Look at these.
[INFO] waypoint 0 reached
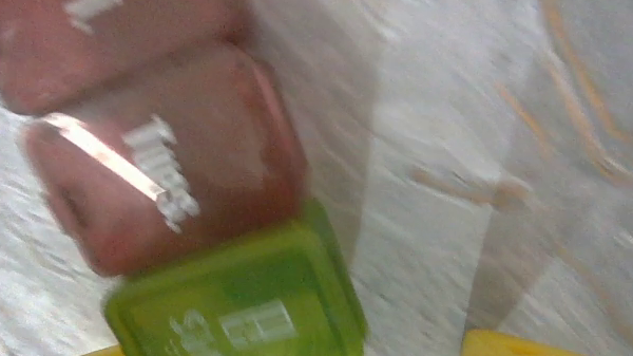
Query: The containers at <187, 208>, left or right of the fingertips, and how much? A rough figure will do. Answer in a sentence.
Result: I'd say 0.02 meters to the left.
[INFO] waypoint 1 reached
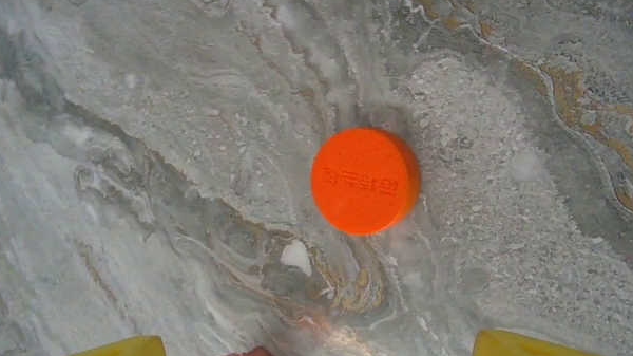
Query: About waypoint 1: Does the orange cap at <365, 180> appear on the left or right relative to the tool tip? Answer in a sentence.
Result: I'm going with right.
